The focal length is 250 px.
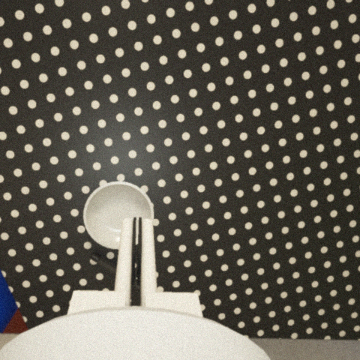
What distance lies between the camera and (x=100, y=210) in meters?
0.300

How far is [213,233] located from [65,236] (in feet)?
0.624

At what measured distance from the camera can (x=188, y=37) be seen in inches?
11.63

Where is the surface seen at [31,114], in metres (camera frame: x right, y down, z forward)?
(-0.172, -0.076, 0.268)

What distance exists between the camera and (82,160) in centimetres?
29.0

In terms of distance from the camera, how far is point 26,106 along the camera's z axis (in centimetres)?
26.6

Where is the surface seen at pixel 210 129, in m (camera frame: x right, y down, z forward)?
(0.034, -0.062, 0.318)

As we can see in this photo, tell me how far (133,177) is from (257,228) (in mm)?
177

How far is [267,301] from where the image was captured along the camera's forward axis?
1.230 feet

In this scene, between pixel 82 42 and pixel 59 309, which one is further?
pixel 59 309

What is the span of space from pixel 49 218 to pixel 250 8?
0.343 m

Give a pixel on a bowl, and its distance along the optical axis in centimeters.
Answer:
[114, 210], 30.3 centimeters

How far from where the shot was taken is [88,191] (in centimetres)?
29.7

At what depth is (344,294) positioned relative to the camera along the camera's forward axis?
0.399 meters

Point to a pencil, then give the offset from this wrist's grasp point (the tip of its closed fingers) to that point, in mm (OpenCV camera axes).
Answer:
(107, 264), offset (-72, 83, 193)

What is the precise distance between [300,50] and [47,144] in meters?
0.320

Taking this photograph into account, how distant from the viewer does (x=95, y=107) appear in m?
0.283
